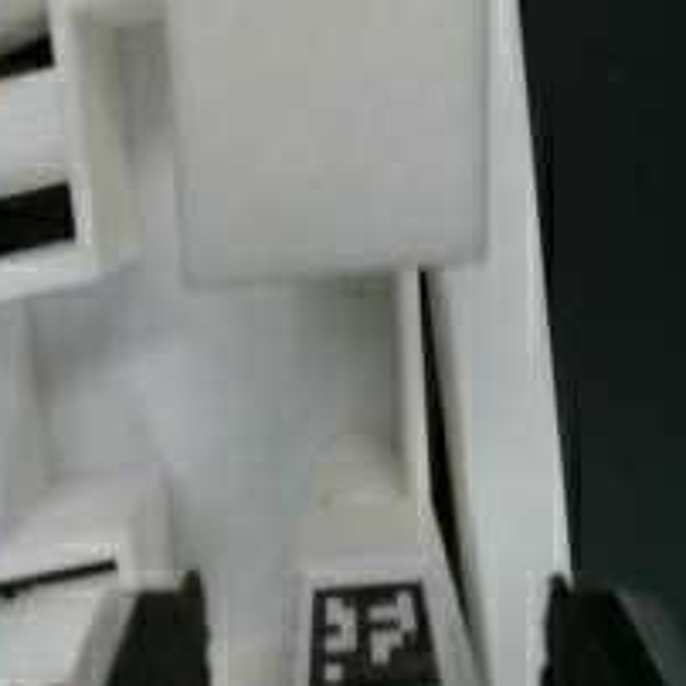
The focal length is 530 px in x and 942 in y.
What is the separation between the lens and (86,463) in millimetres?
146

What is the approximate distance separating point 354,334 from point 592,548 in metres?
0.076

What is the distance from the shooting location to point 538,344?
117 millimetres

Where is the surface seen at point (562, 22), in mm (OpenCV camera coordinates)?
(55, -45, 135)

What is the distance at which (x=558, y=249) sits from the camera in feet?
0.466

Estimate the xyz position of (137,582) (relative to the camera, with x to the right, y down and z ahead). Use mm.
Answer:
(-47, 31, 123)

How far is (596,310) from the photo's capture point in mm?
144

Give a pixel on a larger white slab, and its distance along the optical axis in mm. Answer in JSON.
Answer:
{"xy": [331, 127], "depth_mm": 52}

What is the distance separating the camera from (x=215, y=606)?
0.151 meters

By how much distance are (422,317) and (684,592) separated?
0.089 m

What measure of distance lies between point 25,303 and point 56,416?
18mm

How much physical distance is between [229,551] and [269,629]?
0.017 meters

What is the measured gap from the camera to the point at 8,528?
0.413 ft

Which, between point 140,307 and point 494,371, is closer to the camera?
point 494,371

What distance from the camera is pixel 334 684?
0.082m

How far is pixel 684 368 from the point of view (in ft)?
0.479

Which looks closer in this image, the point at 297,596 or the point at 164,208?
the point at 297,596

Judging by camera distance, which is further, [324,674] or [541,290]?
[541,290]
